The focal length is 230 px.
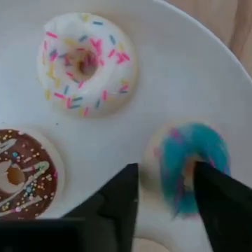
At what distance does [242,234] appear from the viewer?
61 millimetres

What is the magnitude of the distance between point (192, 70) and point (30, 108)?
92mm

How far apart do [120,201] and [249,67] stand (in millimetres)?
120

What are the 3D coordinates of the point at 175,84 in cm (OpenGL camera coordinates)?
(2.8, 2.3, -12.5)

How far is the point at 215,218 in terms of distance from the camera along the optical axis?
79 millimetres

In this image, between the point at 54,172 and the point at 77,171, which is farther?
the point at 77,171

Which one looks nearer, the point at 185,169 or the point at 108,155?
the point at 185,169

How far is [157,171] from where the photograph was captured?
121mm

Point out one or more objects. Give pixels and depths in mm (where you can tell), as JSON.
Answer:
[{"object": "small brown donut", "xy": [8, 174], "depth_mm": 116}, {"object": "small blue donut", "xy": [189, 168]}, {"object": "white sprinkled donut", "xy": [85, 63], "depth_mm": 118}]

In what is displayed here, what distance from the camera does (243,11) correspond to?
5.24 inches

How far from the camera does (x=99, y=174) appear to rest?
0.136 metres

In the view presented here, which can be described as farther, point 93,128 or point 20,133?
point 93,128

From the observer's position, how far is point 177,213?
12.3 cm

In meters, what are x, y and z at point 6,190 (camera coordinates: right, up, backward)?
(-0.058, -0.032, -0.115)

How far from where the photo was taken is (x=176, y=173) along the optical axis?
0.379 feet

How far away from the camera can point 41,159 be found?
0.111 meters

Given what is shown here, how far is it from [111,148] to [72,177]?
0.094ft

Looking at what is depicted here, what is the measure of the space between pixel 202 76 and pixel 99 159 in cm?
7.4
